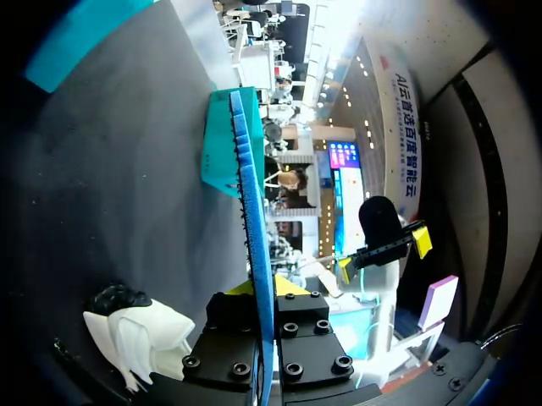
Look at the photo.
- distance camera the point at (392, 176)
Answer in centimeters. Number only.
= 456.5
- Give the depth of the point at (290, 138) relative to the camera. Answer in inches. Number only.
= 238.9
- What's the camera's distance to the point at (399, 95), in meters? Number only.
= 4.114
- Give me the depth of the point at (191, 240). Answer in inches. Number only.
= 15.2
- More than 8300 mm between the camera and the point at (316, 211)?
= Nope
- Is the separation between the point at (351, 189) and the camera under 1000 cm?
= Yep
